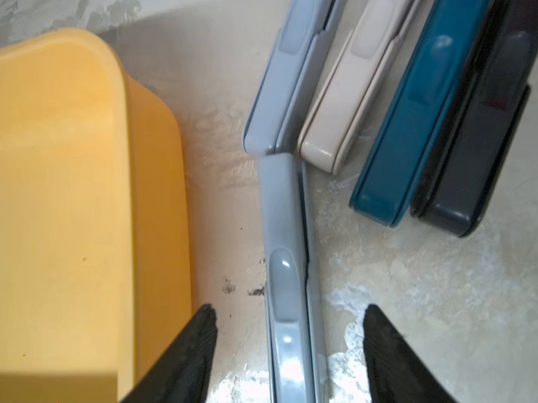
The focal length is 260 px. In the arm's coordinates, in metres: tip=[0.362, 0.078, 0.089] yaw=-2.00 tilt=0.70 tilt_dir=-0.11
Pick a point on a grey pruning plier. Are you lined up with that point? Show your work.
Grey pruning plier: pixel (290, 269)
Spot straight below the gripper: (312, 297)
Offset right in the image ≈ -0.010 m
Offset up in the image ≈ 0.014 m
Image right, in the arm's axes = (cos(yaw), sin(yaw)) = (cos(-2.00), sin(-2.00)) = (-0.416, -0.909)
Image up, in the arm's axes = (-sin(yaw), cos(yaw)) = (0.909, -0.416)
Move = offset right × image right + offset up × image up = -0.010 × (-0.416, -0.909) + 0.014 × (0.909, -0.416) = (0.017, 0.003) m
Target = tip + move = (0.362, 0.078) + (0.017, 0.003) = (0.379, 0.081) m
Distance to move = √(0.017² + 0.003²) = 0.017 m
Lined up (within 0.02 m)? 0.017 < 0.02, so yes
